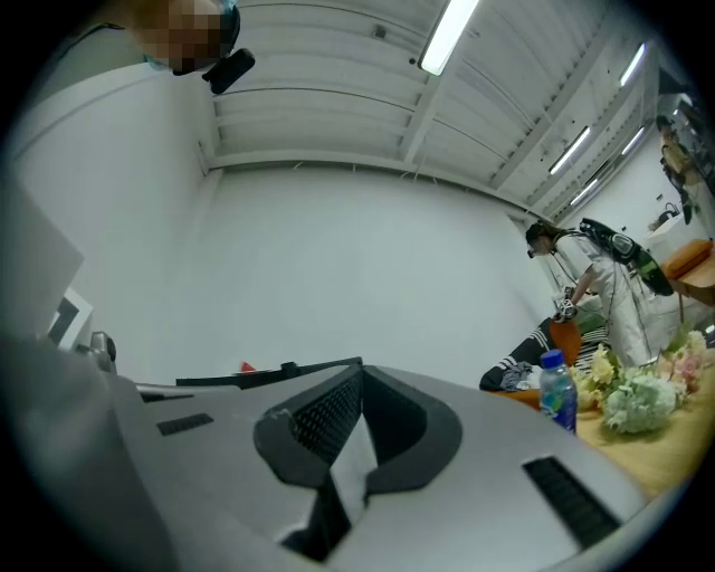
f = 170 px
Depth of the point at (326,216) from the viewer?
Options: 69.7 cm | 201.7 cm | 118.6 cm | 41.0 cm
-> 118.6 cm
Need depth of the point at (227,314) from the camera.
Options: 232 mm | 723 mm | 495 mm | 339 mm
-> 723 mm
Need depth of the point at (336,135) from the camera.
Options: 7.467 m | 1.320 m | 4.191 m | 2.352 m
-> 1.320 m
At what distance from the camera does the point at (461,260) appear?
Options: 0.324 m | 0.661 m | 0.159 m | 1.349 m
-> 1.349 m
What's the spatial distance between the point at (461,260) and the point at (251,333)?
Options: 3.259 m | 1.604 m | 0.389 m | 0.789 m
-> 1.604 m
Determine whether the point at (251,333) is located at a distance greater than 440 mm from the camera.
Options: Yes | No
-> Yes
